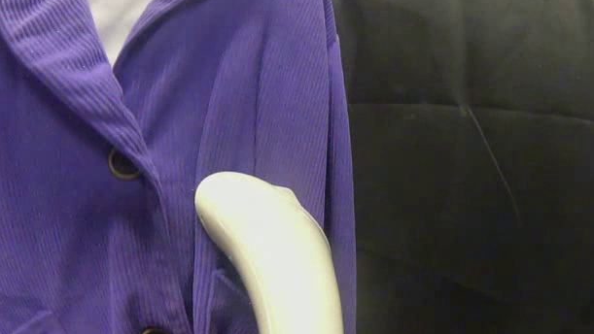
Which is closer to the camera if you compare the surface at (236, 130) and the surface at (321, 302)? Answer in a sentence.
It looks like the surface at (321, 302) is nearer.

Calculate the distance from the surface at (261, 281) to the surface at (82, 191). I need it in cm. Tell me briefly.
Straight line: 11.7 centimeters.

What's the distance to the surface at (261, 281) from the camera position, in cm? Answer in a sentence.
It's roughly 11.9 centimeters from the lens.

If I'm looking through this camera, how far away is the surface at (450, 62), in cm? Tell me briefly.
62.1 centimeters or so.

Can you tell if the surface at (82, 191) is more than 9 centimeters away from the camera? Write 1 for yes and 0 for no.
1

Work out which of the surface at (537, 124) and the surface at (119, 119) is closer to the camera. Tell me briefly.
Closer: the surface at (119, 119)

